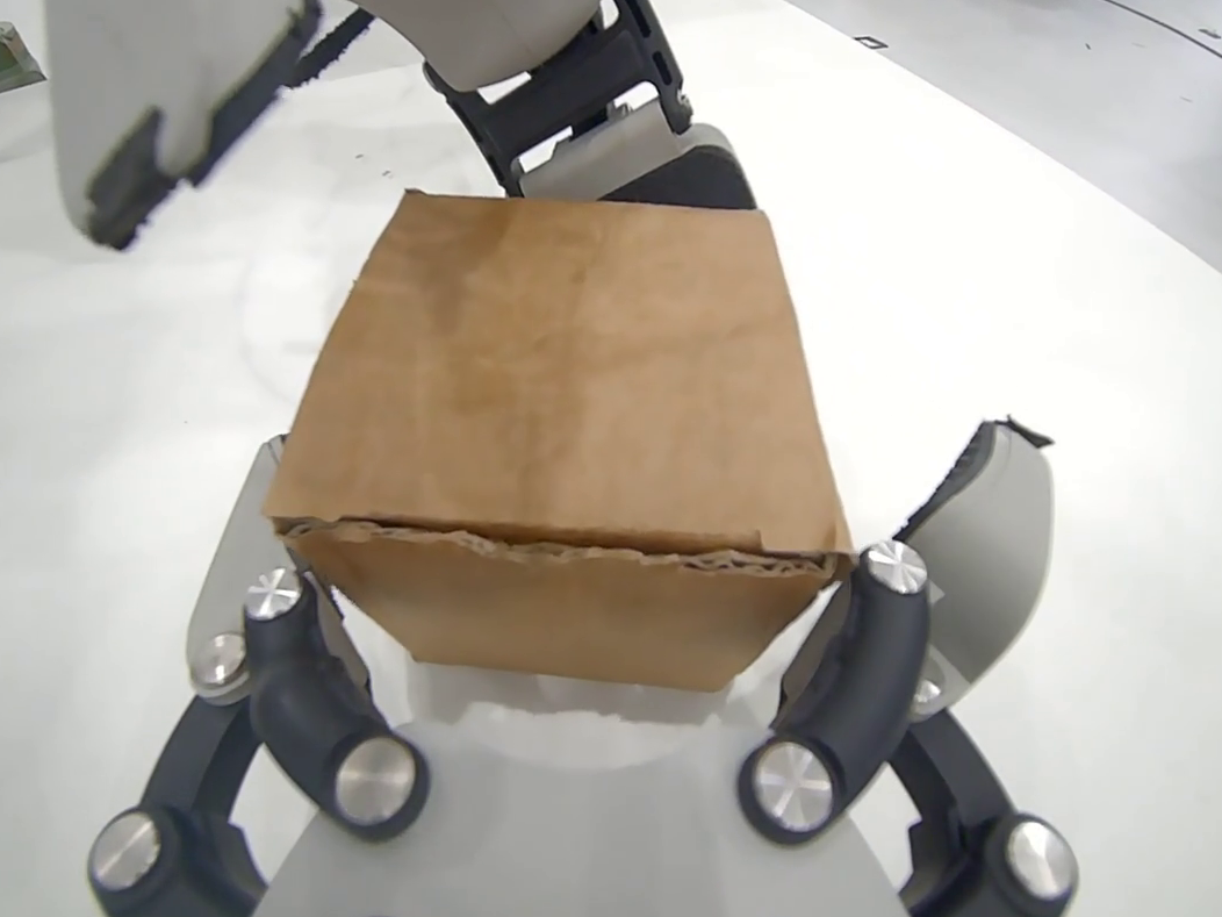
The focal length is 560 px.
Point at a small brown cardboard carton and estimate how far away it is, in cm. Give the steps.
Pixel: (556, 450)
Edge pixels: (294, 423), (827, 458)
Size in the image = √((827 − 294)² + (458 − 423)²) = 534 px
Physical size ≈ 7.8 cm
Distance = focal length × physical size ÷ size in the image = 560 × 7.8 ÷ 534 = 8.2 cm
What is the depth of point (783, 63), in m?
0.35
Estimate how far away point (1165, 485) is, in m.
0.17
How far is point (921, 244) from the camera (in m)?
0.24
